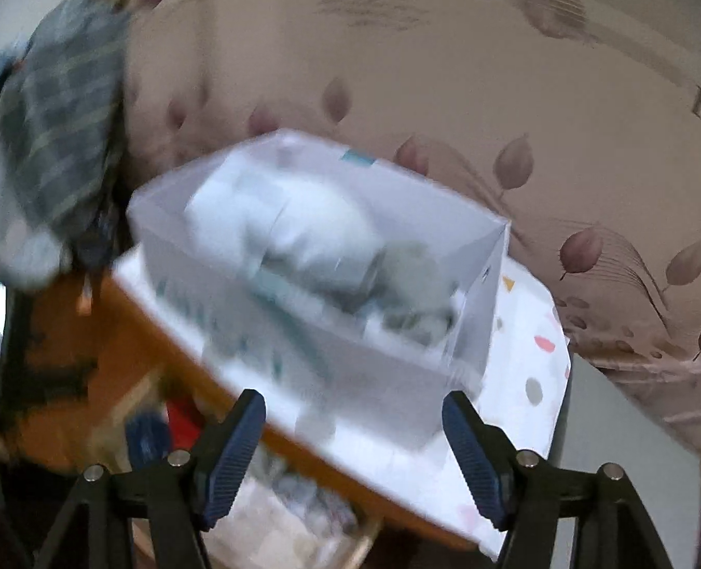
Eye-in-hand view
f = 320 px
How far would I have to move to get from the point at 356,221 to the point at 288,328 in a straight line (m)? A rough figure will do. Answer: Around 0.11 m.
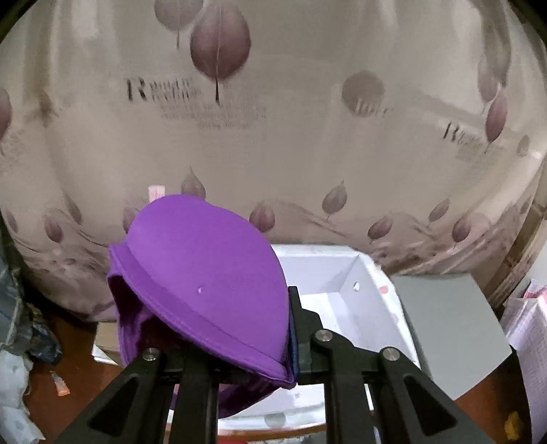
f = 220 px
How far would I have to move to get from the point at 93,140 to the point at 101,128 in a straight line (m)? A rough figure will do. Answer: Around 0.03 m.
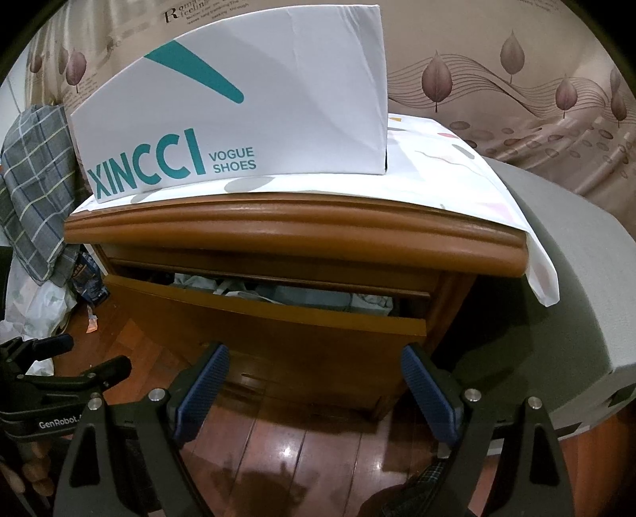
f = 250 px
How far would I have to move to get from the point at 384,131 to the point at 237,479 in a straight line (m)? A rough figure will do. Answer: Around 0.59 m.
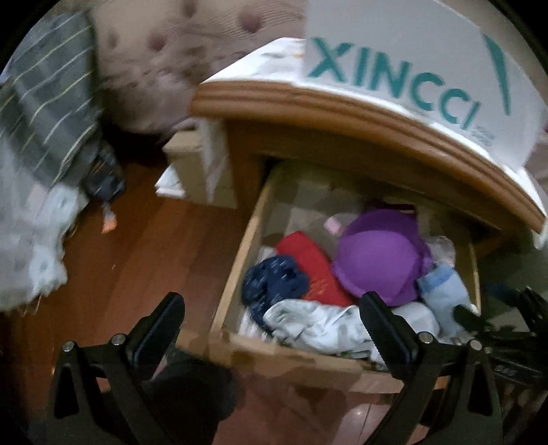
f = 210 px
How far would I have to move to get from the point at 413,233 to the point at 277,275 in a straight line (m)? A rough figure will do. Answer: Around 0.19 m.
